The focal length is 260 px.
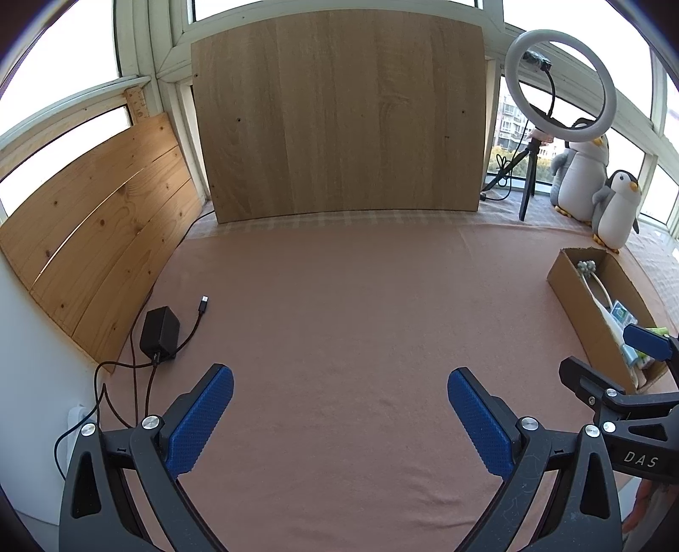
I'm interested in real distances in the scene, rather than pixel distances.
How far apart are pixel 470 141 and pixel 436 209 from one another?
6.90 inches

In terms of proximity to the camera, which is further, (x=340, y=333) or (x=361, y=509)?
(x=340, y=333)

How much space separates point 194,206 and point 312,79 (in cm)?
42.7

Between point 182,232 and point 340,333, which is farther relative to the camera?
point 182,232

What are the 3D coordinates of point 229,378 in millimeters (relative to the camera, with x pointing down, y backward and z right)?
(40, -104, -49)

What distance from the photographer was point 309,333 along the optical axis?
1.117 ft

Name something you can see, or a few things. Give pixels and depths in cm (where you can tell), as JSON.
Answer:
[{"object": "black power adapter", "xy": [159, 333], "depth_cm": 29.4}, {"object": "pink cloth", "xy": [339, 305], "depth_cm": 36.9}, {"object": "large wooden board", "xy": [339, 118], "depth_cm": 42.5}, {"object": "wooden slats", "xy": [98, 238]}]

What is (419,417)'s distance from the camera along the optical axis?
254 mm

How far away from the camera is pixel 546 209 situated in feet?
1.819

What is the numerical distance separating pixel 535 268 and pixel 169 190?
786mm

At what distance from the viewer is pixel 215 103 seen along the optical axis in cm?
39.2

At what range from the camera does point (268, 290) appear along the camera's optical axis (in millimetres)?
397

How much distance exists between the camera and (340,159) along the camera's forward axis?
476 mm

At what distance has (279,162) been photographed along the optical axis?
47.7 centimetres

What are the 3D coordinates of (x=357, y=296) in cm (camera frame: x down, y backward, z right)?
(1.2, -37.8, 2.6)

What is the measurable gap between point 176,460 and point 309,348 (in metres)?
0.270

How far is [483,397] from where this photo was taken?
0.262 feet

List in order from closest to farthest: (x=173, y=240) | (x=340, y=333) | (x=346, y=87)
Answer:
(x=340, y=333) → (x=346, y=87) → (x=173, y=240)
